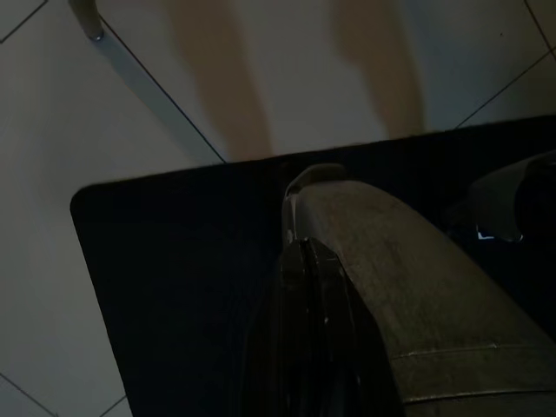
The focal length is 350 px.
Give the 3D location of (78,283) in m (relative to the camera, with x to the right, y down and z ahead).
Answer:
(-0.365, 0.129, 0.629)

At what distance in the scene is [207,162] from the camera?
0.620m

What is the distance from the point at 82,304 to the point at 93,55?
43.3 centimetres

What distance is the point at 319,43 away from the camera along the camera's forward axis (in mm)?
588

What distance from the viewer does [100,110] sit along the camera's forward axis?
22.92 inches

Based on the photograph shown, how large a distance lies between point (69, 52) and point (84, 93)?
0.064 metres

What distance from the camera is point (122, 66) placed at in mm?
569

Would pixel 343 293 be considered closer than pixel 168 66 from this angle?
Yes

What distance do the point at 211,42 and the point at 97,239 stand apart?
1.294 ft

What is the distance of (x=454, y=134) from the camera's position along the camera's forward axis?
0.650m

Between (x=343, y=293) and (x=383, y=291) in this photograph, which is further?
(x=383, y=291)

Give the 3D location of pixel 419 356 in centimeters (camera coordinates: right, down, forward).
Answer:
(3.7, 3.9, 9.3)

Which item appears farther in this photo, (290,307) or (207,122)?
(207,122)

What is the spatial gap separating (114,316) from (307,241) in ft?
2.178

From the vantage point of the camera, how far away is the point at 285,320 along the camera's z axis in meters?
0.073

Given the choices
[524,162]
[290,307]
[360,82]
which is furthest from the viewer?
[360,82]

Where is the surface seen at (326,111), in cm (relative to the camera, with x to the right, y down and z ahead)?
(7.9, -17.3, 60.8)

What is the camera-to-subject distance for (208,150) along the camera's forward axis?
2.019 ft

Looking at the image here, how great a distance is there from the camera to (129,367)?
676 mm

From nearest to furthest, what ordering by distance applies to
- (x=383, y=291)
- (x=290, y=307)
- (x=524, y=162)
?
1. (x=290, y=307)
2. (x=383, y=291)
3. (x=524, y=162)

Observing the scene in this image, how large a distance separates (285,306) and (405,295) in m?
0.054

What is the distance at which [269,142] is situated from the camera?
0.614 m

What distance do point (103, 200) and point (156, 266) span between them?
0.149 metres
